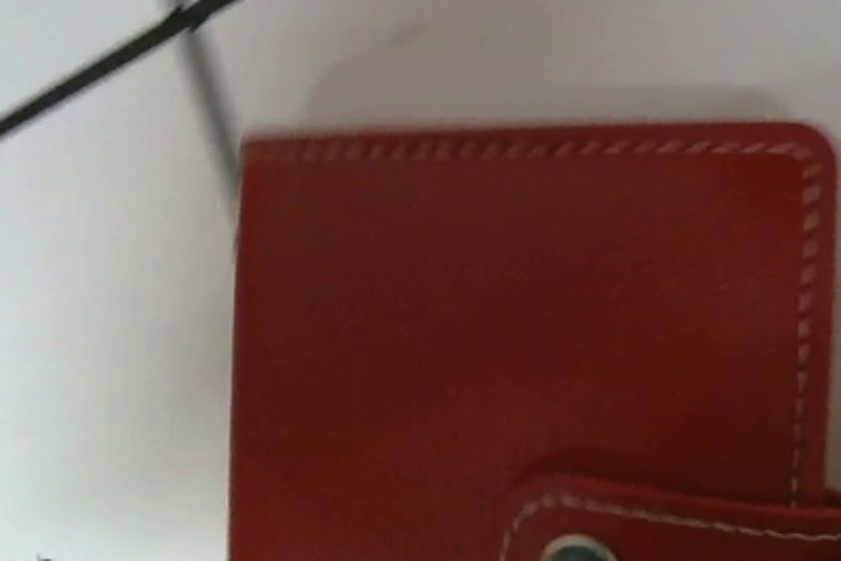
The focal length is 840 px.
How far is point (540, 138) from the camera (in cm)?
10.1
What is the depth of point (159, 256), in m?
0.138
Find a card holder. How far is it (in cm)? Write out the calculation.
Position in the image: (509, 458)
Edges: (232, 458), (825, 458)
Apparent size = 825 - 232 = 593 px
Physical size: about 7.5 cm
Distance from the camera = focal length * physical size / apparent size = 840 * 7.5 / 593 = 10.6 cm
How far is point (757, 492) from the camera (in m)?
0.093
